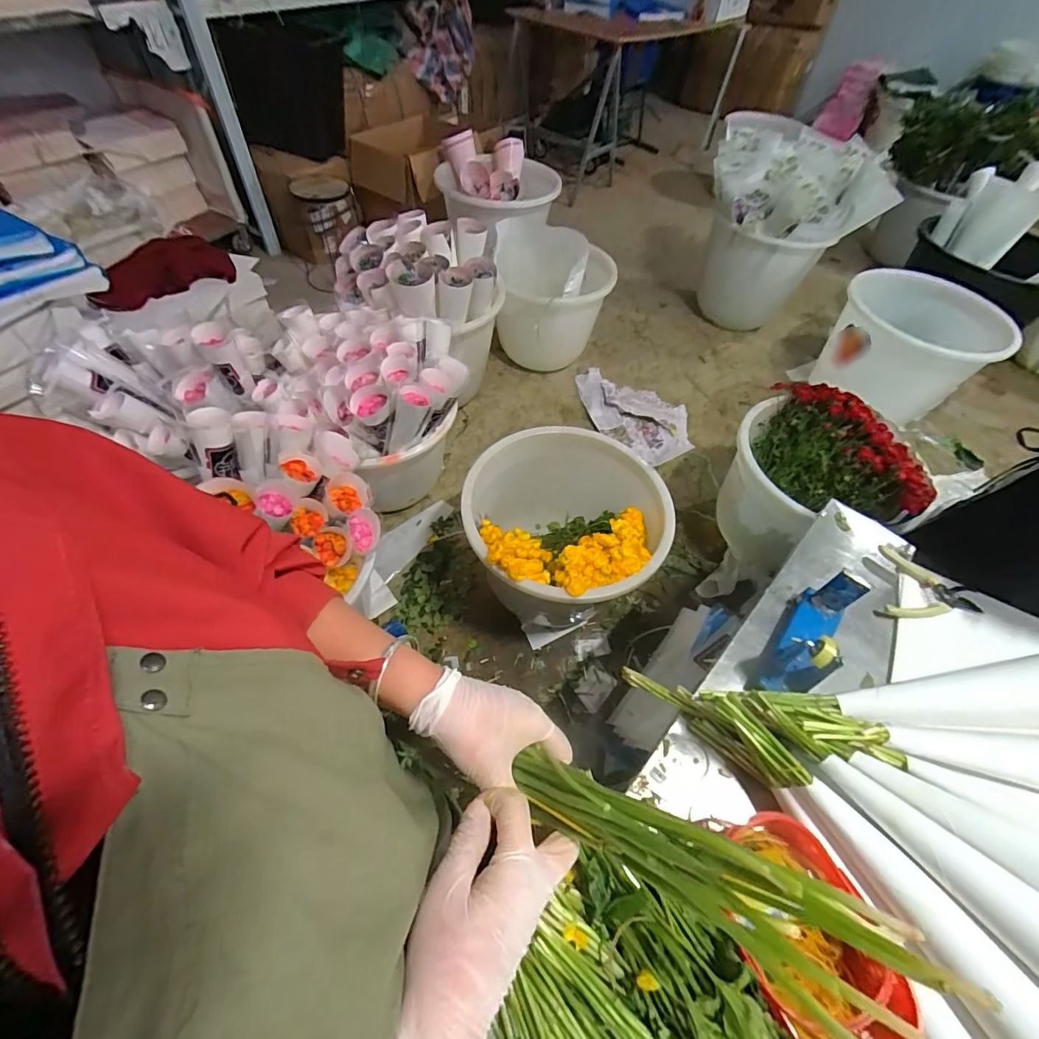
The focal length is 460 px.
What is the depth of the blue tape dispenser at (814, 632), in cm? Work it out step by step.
Edges: (845, 572), (780, 692)
Real size: about 19.8 cm
Size in the image = sqrt((845 - 780)^2 + (692 - 572)^2) = 136 px
Depth = focal length * real size / size in the image = 460 * 19.8 / 136 = 67.0 cm
